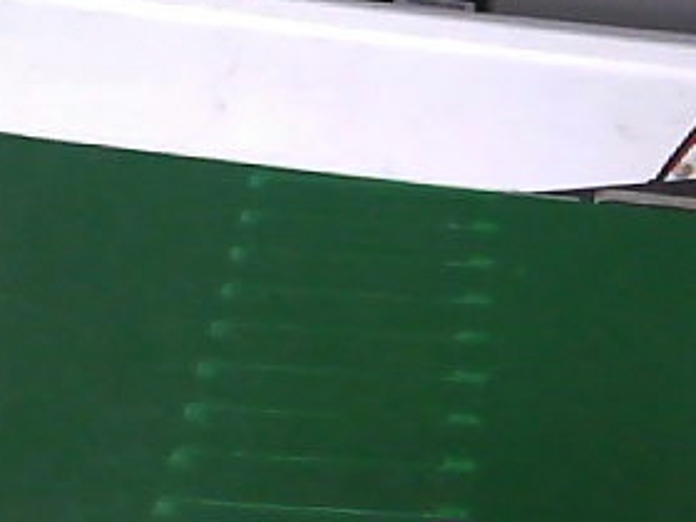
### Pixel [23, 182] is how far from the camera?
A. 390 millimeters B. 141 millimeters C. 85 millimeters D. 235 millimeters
A

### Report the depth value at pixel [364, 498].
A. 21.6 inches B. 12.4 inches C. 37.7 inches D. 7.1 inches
B

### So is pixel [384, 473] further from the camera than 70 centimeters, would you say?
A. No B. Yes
A

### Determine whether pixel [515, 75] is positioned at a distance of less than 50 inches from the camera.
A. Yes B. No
A

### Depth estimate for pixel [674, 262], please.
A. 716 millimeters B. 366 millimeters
B

